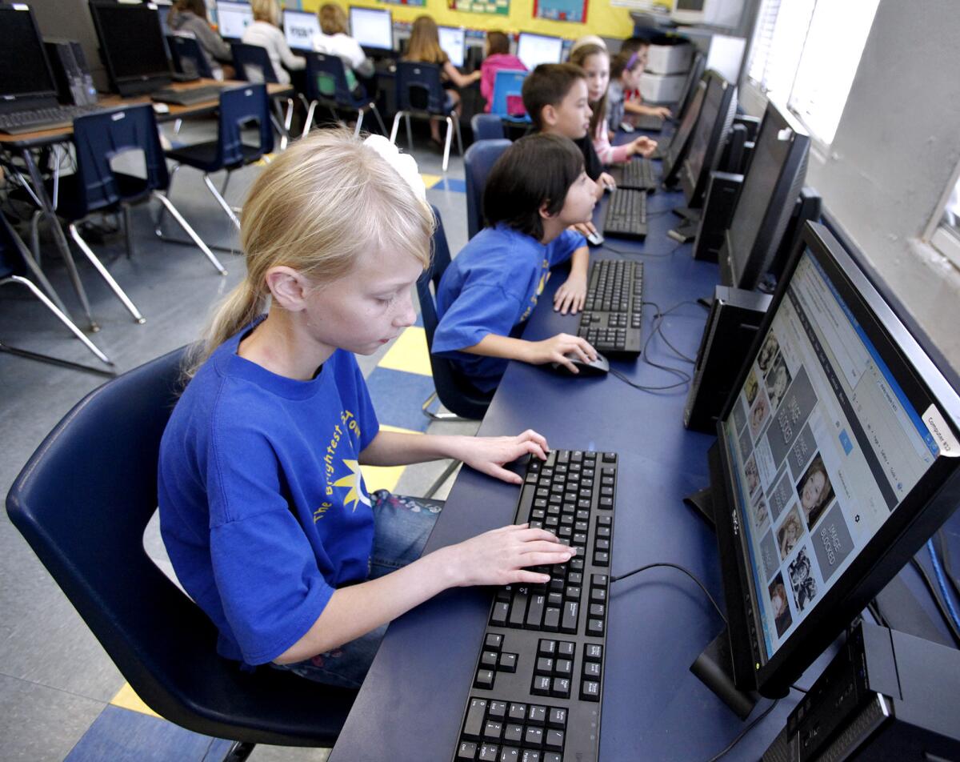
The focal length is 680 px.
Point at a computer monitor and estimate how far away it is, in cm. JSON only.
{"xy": [765, 200], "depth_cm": 107.7}
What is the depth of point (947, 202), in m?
1.152
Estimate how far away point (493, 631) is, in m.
0.711
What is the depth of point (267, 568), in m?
0.696
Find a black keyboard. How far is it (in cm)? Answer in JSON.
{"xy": [614, 307], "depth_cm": 130.1}
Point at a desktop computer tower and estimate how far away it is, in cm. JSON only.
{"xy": [722, 353], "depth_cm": 95.0}
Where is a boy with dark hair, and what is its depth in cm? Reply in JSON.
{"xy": [518, 262], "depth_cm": 126.5}
